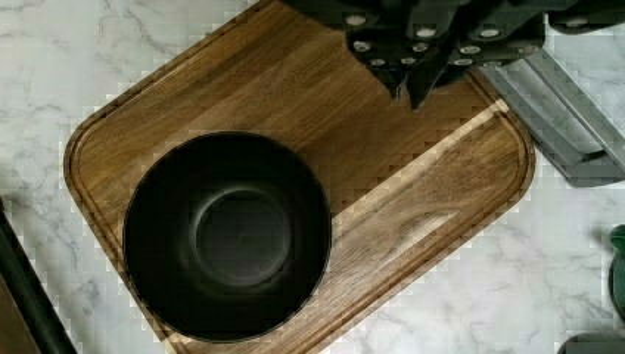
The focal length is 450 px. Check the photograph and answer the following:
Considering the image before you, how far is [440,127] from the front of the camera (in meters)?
0.441

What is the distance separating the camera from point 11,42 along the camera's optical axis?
49.5cm

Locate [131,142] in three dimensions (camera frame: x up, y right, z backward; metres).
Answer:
(0.030, -0.185, -0.451)

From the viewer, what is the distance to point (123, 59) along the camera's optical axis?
19.09 inches

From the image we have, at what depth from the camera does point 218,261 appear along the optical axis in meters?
0.425

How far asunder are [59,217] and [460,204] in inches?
15.50

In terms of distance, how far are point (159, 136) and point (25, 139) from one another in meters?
0.149

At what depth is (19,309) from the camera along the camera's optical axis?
1.182ft

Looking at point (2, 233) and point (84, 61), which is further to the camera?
point (84, 61)

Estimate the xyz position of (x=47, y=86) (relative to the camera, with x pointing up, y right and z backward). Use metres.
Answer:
(0.091, -0.288, -0.483)

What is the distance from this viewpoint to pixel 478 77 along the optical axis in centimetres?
44.2

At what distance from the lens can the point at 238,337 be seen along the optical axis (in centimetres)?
35.1

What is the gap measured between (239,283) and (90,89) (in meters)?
0.260

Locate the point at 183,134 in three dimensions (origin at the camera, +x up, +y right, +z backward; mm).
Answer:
(37, -135, -451)

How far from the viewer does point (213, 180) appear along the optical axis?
0.427m

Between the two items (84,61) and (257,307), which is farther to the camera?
(84,61)

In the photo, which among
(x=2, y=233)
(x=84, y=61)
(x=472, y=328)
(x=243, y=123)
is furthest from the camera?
(x=84, y=61)

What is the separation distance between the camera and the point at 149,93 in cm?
45.9

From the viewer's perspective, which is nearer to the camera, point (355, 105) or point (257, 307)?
point (257, 307)

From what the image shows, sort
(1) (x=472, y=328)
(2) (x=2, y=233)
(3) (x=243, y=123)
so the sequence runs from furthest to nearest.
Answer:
1. (3) (x=243, y=123)
2. (1) (x=472, y=328)
3. (2) (x=2, y=233)

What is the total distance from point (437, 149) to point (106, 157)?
0.322 meters

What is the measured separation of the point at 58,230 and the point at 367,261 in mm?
308

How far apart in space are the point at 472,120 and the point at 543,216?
0.365 feet
